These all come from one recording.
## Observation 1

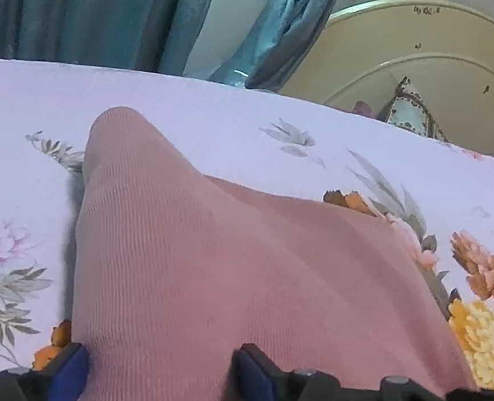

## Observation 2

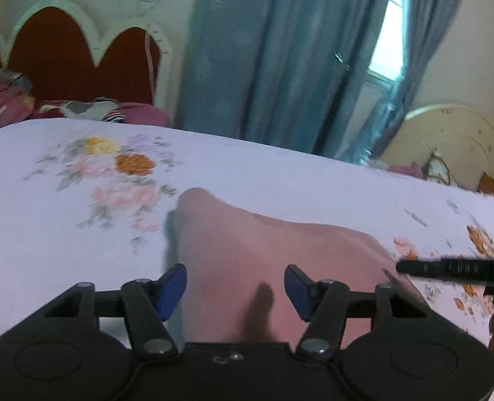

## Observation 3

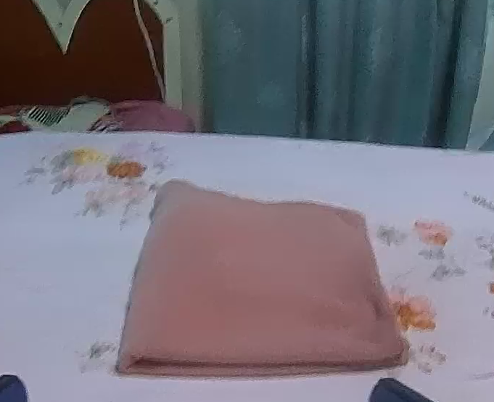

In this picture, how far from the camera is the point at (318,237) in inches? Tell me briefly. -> The depth of the point at (318,237) is 22.6 inches.
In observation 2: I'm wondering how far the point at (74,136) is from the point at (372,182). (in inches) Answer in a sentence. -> distance from the point at (372,182) to the point at (74,136) is roughly 22.3 inches
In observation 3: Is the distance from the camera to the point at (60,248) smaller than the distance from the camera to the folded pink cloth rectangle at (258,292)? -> No
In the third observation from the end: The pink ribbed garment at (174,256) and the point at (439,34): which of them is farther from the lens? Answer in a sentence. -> Between the point at (439,34) and the pink ribbed garment at (174,256), the one that lies farther from the camera is the point at (439,34).
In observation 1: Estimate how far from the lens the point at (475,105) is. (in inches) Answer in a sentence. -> The range from the camera to the point at (475,105) is 62.8 inches.
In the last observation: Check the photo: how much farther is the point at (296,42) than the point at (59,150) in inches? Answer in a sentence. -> Compared with the point at (59,150), the point at (296,42) is farther from the lens by 30.3 inches.
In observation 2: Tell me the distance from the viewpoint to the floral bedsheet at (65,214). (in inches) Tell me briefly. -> The depth of the floral bedsheet at (65,214) is 8.7 inches.
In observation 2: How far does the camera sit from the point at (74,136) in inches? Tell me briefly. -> The scene depth at the point at (74,136) is 13.6 inches.
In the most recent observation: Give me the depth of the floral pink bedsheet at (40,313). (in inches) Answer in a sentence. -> Judging by eye, the floral pink bedsheet at (40,313) is 17.8 inches from the camera.
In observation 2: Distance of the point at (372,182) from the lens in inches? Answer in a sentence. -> The camera is separated from the point at (372,182) by 20.1 inches.
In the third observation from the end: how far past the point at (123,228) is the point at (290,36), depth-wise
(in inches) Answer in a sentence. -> The distance from the camera to the point at (290,36) exceeds that to the point at (123,228) by 40.7 inches.
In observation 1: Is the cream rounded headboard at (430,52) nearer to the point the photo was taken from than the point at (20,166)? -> No
